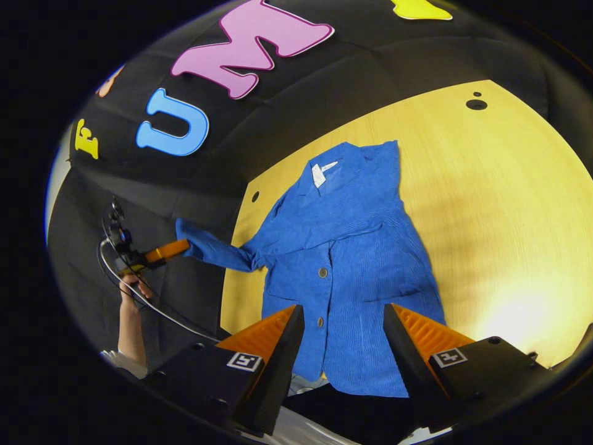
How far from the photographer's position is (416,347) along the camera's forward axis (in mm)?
68

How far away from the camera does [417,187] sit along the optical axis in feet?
0.964

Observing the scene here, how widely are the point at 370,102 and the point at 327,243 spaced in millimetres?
474

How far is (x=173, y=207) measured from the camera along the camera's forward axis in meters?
0.937

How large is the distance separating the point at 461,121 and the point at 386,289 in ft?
1.376

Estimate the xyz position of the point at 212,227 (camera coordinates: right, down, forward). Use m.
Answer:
(-0.489, 0.031, 1.063)

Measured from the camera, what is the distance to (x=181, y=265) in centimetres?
106.7

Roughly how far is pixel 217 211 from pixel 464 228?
1115mm

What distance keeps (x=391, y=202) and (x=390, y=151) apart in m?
0.136

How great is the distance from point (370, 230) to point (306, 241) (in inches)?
6.25

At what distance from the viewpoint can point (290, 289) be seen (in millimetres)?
412

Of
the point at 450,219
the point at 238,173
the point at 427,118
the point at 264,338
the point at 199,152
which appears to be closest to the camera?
the point at 264,338

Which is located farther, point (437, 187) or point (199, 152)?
point (199, 152)

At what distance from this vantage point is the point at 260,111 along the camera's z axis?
1.666 feet

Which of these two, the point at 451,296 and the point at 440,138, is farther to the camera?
the point at 440,138

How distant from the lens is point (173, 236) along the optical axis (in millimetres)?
933

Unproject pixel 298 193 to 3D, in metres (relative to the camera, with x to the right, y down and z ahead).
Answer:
(0.005, -0.093, 0.561)

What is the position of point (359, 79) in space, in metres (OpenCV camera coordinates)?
(0.133, -0.423, 0.362)

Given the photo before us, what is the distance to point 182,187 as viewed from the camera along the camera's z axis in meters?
0.931

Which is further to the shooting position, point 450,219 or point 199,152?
point 199,152

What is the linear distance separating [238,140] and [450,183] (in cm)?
67.0

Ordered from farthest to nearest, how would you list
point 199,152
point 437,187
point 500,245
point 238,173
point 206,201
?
point 206,201 → point 238,173 → point 199,152 → point 437,187 → point 500,245

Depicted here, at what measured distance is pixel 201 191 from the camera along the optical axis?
3.281ft
